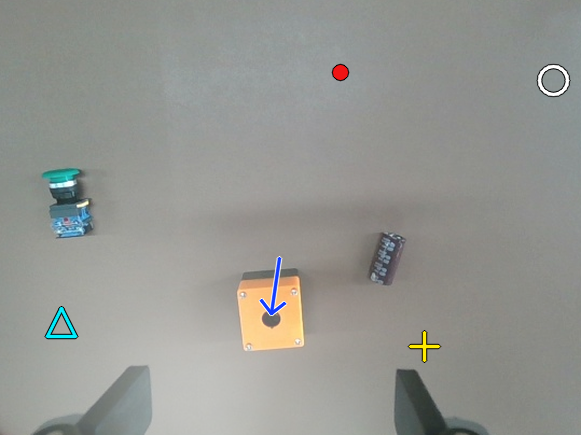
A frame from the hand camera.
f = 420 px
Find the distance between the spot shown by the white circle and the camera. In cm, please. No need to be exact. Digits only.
49
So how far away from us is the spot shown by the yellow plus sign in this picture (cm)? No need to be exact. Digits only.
56
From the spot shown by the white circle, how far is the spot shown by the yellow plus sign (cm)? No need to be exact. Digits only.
38
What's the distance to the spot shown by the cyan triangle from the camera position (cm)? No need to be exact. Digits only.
55
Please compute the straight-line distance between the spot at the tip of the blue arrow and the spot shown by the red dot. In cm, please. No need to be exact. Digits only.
30
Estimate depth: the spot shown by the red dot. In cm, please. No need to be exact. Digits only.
49
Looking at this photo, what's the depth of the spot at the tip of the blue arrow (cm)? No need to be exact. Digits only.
50
